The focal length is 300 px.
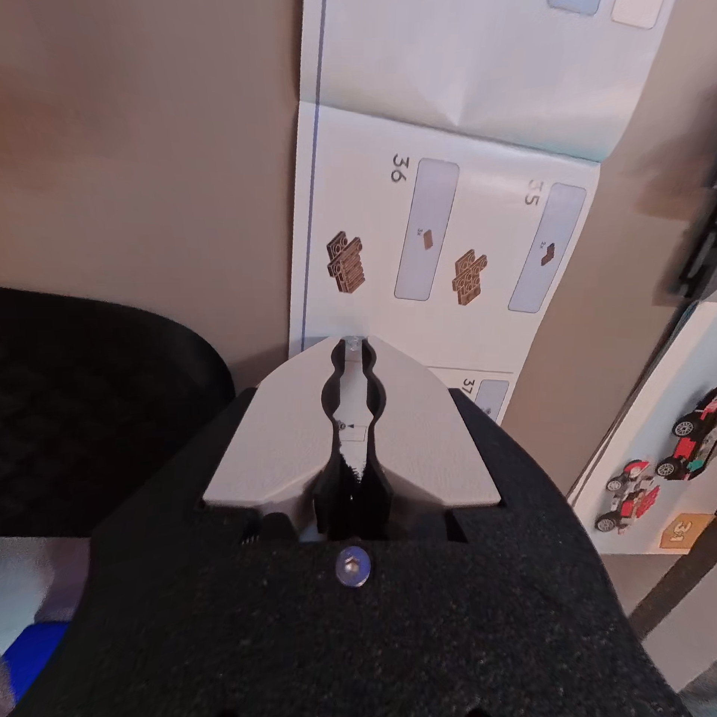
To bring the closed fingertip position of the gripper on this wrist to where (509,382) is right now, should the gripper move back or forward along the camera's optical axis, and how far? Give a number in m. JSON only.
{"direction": "forward", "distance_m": 0.025}

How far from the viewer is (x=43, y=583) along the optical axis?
7.56 inches

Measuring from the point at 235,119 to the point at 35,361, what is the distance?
0.12 m

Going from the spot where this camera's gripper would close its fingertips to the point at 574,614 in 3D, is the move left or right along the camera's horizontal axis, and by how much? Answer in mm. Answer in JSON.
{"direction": "right", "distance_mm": 36}

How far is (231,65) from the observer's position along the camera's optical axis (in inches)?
4.07

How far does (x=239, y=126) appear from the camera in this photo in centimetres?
11.1

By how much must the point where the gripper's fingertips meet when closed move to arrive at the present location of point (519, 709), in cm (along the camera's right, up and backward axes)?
(2.2, -5.2, 10.7)

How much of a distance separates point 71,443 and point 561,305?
242mm

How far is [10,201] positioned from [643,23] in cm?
24.2

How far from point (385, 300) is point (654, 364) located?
0.16 m

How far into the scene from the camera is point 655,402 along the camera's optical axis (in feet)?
0.60

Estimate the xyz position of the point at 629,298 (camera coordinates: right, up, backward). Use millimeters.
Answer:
(141, 31, -157)

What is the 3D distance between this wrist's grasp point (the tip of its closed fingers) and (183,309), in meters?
0.08

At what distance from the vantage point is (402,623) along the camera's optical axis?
4.4cm

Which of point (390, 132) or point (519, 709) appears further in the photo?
point (390, 132)

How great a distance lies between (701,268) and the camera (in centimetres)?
14.6

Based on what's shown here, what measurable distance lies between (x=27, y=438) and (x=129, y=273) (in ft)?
0.28

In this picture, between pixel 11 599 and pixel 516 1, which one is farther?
pixel 11 599

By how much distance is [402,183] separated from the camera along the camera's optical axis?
4.87 inches

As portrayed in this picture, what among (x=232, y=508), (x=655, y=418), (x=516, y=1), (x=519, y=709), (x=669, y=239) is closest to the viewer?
(x=519, y=709)

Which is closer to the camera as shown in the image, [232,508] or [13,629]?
[232,508]

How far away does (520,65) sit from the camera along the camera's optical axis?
11.2 cm

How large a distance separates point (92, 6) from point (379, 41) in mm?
91

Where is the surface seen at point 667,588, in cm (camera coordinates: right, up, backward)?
(29.1, -21.6, -28.3)

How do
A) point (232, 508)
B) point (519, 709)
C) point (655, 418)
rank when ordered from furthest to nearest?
point (655, 418), point (232, 508), point (519, 709)

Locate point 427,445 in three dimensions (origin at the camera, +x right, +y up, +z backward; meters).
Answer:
(0.017, -0.022, -0.077)

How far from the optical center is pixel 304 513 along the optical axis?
0.233ft
